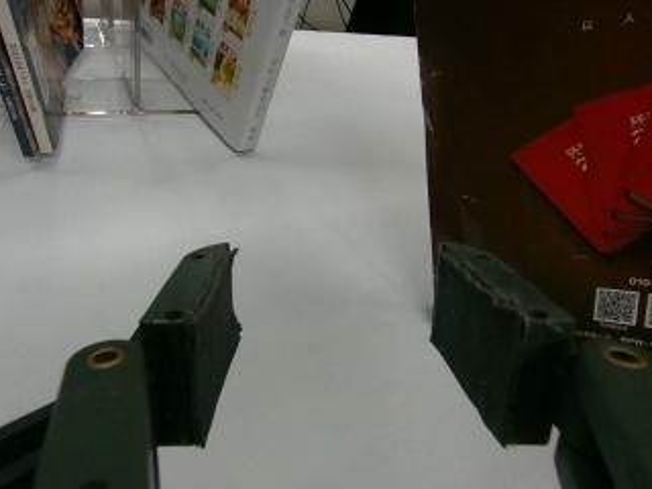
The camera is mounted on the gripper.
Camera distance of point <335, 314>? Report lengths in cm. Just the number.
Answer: 25.0
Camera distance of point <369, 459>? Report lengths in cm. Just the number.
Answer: 20.2
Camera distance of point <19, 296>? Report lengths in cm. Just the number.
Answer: 20.0
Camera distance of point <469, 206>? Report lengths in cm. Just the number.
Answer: 21.9
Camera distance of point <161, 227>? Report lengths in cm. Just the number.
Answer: 25.3
